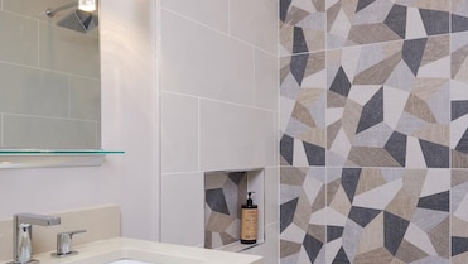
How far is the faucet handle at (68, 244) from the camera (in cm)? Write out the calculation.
Opposite edges: (51, 254), (85, 229)
Real span ≈ 11.0 cm
Span in the image = √((85 − 51)² + (254 − 229)²) = 42 px
Focal length ≈ 400 px
Depth = focal length × real span / span in the image = 400 × 11.0 / 42 = 104.8 cm
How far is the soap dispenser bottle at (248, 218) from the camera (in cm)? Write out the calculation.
Opposite edges: (249, 191), (248, 244)
Real span ≈ 26.1 cm
Span in the image = √((249 − 248)² + (244 − 191)²) = 53 px
Depth = focal length × real span / span in the image = 400 × 26.1 / 53 = 197.0 cm
